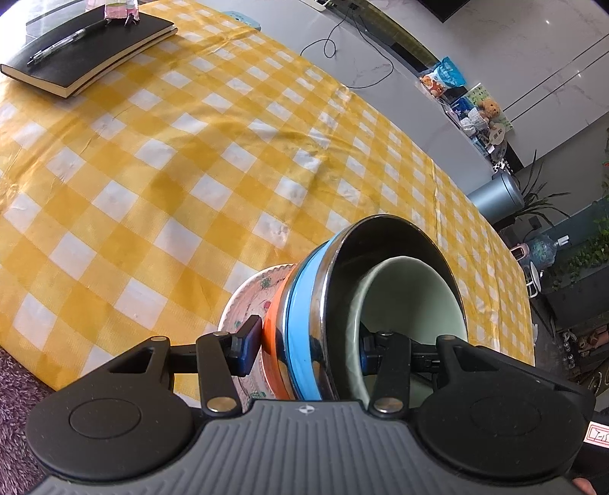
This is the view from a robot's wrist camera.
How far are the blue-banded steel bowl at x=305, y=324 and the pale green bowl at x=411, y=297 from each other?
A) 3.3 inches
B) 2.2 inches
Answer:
A) 3.3 inches
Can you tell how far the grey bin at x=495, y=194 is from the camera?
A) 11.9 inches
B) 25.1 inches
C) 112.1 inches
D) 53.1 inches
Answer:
D) 53.1 inches
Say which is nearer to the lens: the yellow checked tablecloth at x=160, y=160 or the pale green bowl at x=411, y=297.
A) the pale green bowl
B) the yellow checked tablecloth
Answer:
A) the pale green bowl
